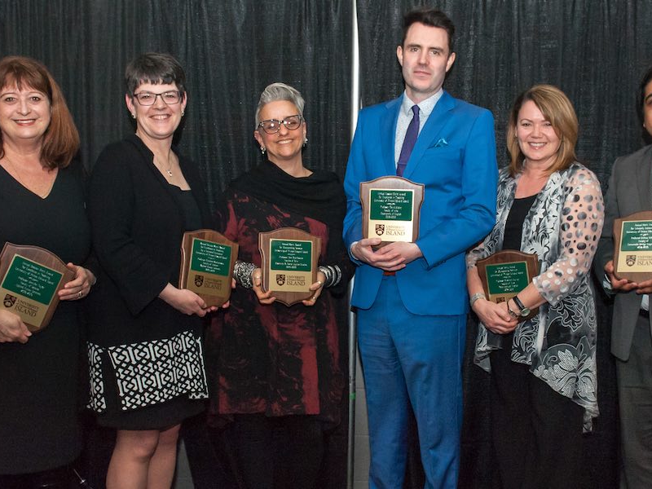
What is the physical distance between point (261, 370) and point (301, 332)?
8.2 inches

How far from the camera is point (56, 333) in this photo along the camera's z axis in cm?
233

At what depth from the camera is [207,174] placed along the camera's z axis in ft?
10.8

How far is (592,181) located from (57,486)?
2.18 m

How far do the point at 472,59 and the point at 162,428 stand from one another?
6.90 ft

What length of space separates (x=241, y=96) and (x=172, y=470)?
169 cm

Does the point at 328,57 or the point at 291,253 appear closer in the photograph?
the point at 291,253

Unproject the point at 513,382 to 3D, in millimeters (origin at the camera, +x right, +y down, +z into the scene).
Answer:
(693, 509, 2488)

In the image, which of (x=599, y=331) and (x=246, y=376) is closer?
(x=246, y=376)

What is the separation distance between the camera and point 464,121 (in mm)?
2480

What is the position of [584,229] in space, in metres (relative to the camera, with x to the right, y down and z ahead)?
(0.89, -0.05, 2.32)

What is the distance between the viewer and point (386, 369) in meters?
2.55

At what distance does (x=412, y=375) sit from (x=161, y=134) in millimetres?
1258

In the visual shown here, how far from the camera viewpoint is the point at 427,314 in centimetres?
246

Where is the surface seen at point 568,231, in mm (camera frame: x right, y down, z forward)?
(837, -44, 2323)

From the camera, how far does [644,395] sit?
248 cm

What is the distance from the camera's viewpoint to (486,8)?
314 centimetres

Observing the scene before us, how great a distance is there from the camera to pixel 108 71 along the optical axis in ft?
10.7

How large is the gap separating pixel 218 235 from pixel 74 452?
89 cm

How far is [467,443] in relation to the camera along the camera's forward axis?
328cm

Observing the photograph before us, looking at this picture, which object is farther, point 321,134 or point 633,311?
point 321,134
